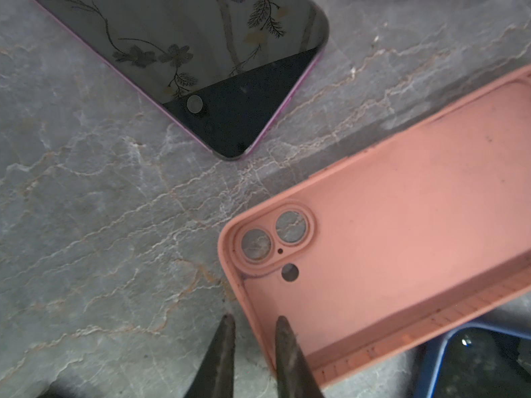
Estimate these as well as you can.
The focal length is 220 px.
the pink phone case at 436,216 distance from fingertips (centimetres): 9.0
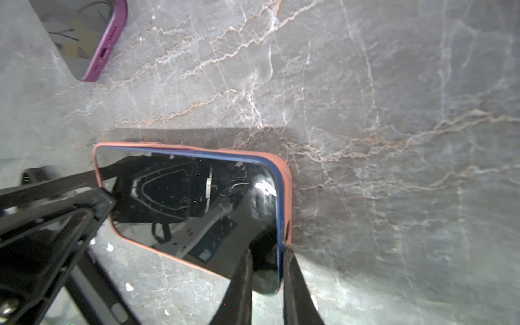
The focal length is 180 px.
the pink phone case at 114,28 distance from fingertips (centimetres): 15.8
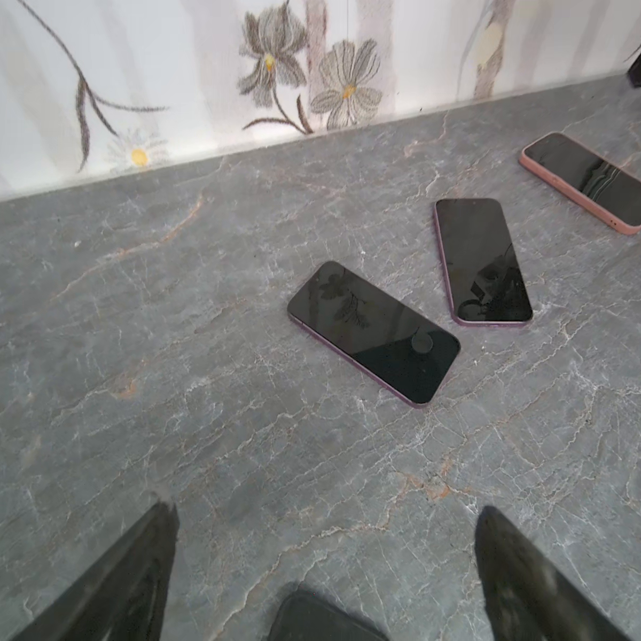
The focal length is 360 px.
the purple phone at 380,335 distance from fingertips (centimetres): 22.2
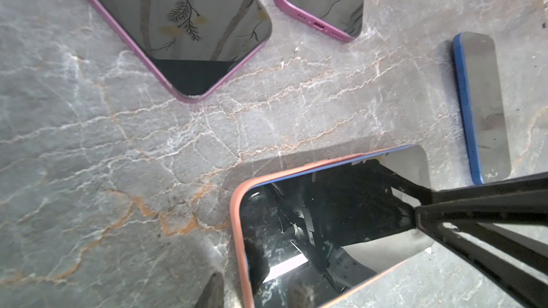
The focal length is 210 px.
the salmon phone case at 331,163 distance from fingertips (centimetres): 7.6
